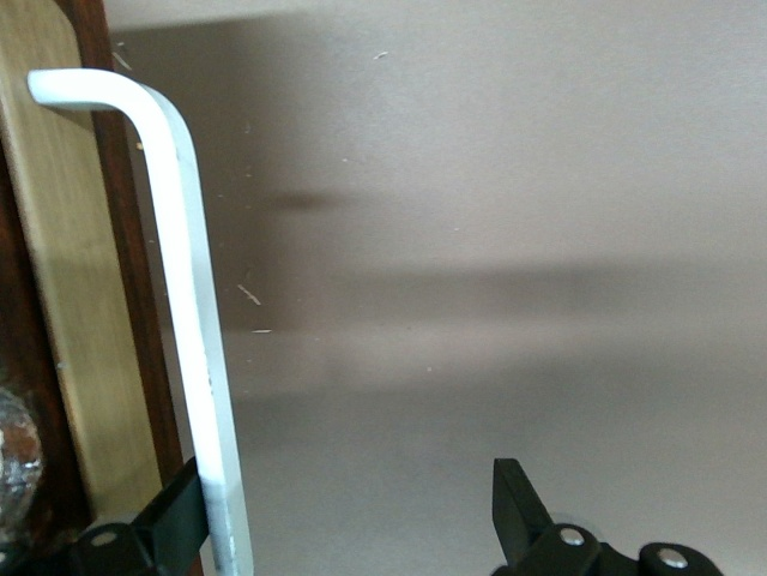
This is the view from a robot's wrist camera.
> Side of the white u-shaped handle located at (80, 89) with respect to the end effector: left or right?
left
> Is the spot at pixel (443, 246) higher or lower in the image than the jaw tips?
higher
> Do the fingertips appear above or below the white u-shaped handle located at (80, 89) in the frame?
below
